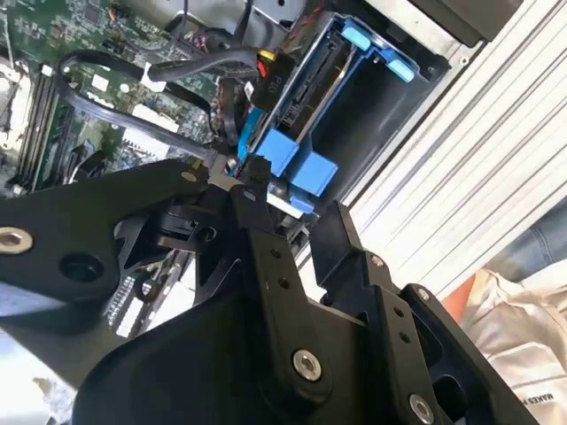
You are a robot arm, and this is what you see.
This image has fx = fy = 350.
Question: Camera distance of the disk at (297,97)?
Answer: 21 centimetres, roughly.

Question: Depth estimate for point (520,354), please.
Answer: Its depth is about 56 centimetres.

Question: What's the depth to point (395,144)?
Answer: Approximately 21 centimetres.

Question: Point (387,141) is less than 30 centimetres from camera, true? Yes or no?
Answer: yes

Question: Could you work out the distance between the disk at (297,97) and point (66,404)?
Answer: It comes to 19 centimetres.

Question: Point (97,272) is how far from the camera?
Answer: Maybe 7 centimetres.

